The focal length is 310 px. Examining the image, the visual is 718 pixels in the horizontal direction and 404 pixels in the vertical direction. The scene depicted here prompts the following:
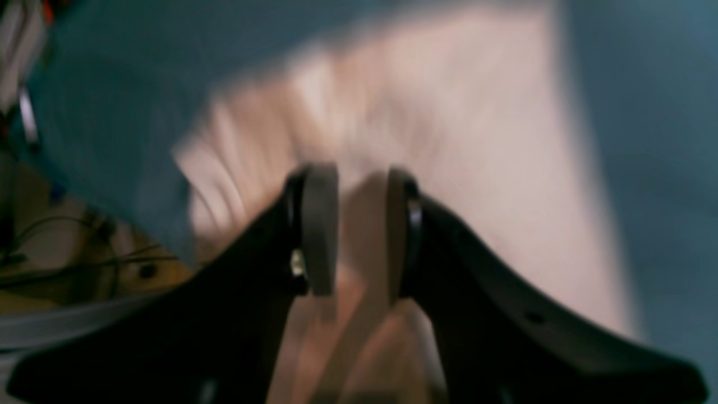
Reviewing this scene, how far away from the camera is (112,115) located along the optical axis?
0.316 meters

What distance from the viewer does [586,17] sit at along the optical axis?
0.150m

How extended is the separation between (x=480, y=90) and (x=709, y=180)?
0.338 feet

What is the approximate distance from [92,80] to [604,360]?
0.471 meters

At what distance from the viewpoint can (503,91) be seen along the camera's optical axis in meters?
0.157

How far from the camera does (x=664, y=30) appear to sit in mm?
137

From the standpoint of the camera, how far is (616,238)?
0.137 meters

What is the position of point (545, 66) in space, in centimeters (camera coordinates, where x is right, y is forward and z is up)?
(9.3, 15.2, 6.8)

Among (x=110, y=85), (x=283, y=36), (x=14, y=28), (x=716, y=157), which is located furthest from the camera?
(x=14, y=28)

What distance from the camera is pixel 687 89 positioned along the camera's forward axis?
13.2 cm

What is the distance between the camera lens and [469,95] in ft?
0.524

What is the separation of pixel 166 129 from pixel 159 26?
0.357 ft

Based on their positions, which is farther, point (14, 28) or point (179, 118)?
point (14, 28)

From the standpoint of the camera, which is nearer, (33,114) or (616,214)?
(616,214)

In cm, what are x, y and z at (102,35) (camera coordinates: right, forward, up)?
(-28.8, 33.9, 18.7)

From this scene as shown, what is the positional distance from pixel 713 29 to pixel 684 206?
0.079 metres

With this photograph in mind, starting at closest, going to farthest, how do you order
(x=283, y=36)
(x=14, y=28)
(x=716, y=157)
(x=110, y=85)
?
(x=716, y=157)
(x=283, y=36)
(x=110, y=85)
(x=14, y=28)

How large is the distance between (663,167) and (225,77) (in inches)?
11.44

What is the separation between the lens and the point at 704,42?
13.1 centimetres

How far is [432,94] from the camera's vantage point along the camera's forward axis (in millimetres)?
160

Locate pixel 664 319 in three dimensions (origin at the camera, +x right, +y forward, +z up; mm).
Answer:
(127, 126, -49)

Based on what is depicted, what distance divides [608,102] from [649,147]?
1.06 inches
